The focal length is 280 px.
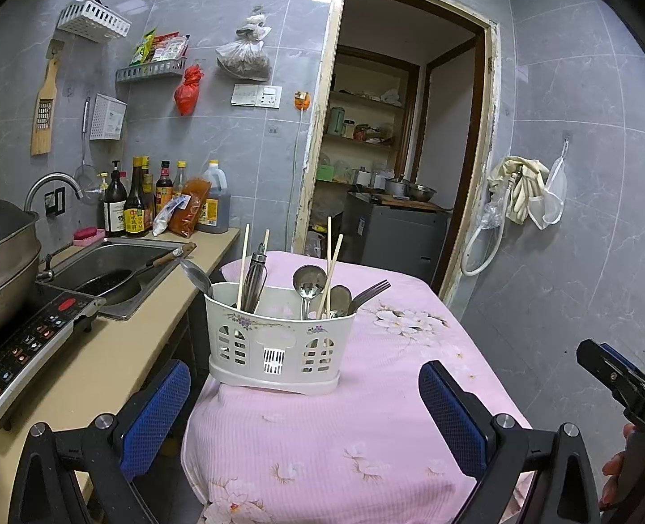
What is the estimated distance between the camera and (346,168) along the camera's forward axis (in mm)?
2227

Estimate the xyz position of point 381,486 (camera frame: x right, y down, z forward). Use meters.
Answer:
(0.060, 0.208, 0.190)

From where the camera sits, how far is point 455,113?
1422mm

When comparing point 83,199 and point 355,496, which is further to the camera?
point 83,199

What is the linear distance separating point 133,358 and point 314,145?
0.873 metres

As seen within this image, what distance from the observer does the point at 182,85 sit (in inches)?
28.48

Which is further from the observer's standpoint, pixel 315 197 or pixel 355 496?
pixel 315 197

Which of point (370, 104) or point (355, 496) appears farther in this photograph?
point (370, 104)

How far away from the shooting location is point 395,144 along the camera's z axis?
7.116 ft

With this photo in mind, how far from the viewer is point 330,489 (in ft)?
0.615

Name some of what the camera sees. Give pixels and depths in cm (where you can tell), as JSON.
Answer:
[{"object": "induction hob", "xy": [18, 358]}, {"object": "pink flowered cloth", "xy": [354, 438], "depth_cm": 25.4}, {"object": "white plastic utensil caddy", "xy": [280, 344], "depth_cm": 30.6}, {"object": "doorway", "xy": [399, 152], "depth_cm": 214.1}, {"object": "sink", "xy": [117, 264]}, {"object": "fork", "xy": [369, 291], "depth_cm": 33.5}]

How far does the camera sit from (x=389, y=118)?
2.148 metres

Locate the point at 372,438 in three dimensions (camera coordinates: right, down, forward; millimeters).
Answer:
(59, 193, 256)

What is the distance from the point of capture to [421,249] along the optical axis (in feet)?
4.998

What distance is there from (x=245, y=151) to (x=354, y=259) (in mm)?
931

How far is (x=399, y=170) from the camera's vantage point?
2148 millimetres

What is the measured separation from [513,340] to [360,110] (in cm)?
206.6

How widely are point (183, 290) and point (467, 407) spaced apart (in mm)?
564
